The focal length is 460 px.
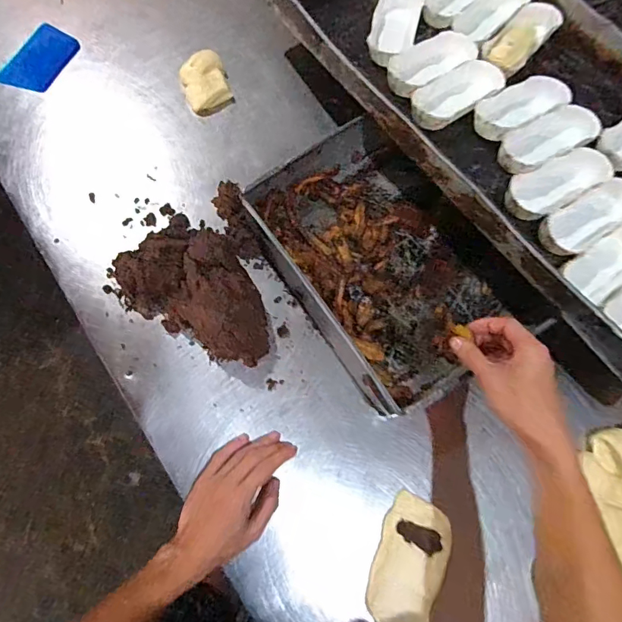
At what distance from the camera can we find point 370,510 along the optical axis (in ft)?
1.821

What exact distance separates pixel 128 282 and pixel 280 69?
0.467 meters

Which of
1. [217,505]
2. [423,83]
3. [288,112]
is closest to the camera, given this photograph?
[217,505]

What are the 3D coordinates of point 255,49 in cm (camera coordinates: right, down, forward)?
(-10.0, -45.8, 78.8)

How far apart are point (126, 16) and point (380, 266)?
0.612m

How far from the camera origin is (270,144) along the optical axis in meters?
0.718

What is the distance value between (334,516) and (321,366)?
182mm

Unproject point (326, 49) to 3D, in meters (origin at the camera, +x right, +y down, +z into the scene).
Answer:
(0.018, -0.379, 0.661)

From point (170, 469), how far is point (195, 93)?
1.871 ft

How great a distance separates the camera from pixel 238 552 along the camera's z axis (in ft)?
1.608

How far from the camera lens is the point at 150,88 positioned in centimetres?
71.5

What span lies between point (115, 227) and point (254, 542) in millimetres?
448

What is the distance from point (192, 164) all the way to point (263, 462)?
0.442m

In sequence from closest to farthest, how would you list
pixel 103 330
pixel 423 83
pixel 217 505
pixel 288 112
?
pixel 217 505, pixel 103 330, pixel 423 83, pixel 288 112

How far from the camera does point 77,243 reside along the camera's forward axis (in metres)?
0.614

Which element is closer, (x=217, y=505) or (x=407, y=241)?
(x=217, y=505)

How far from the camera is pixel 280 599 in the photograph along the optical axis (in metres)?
0.503

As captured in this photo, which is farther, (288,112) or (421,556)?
(288,112)

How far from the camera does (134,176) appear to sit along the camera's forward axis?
652 mm

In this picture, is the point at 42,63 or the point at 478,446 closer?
the point at 478,446

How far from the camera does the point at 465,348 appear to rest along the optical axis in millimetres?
505

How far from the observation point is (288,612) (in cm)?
49.9

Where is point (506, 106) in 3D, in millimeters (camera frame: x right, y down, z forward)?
(284, -303, 693)
